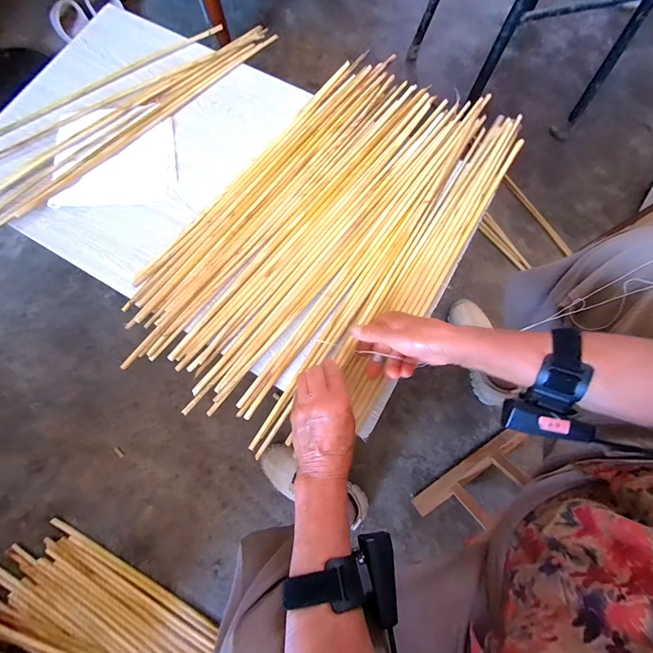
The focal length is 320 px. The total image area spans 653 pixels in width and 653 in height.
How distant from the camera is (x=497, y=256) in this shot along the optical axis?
78.2 cm

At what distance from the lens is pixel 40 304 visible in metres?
0.77

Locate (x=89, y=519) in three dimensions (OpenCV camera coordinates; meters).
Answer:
(-0.503, 0.410, 0.676)

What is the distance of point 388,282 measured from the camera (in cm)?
44.2

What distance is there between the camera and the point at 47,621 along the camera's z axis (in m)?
0.61

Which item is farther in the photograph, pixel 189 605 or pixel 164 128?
pixel 189 605

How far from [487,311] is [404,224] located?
0.40 meters

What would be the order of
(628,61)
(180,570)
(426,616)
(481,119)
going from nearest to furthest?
(426,616) < (481,119) < (180,570) < (628,61)

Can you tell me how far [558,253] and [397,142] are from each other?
529 millimetres

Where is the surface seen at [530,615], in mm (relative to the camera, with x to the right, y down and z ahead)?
(156, 222, 245)

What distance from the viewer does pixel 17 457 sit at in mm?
681

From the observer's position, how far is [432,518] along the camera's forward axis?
25.69 inches

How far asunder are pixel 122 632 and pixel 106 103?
0.97 meters

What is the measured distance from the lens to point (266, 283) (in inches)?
18.16

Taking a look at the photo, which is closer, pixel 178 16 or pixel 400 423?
pixel 400 423

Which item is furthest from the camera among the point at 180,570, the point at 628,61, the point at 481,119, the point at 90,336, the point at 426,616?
the point at 628,61

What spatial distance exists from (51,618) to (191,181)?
0.86 m

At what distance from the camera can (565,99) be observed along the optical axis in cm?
84.2

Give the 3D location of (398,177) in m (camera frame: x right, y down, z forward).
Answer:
(0.110, -0.226, 0.485)

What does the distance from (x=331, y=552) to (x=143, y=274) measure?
0.42m

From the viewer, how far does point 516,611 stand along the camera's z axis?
257 mm

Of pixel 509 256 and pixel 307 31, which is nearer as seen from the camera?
pixel 509 256

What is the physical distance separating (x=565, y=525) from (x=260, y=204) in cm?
51.6
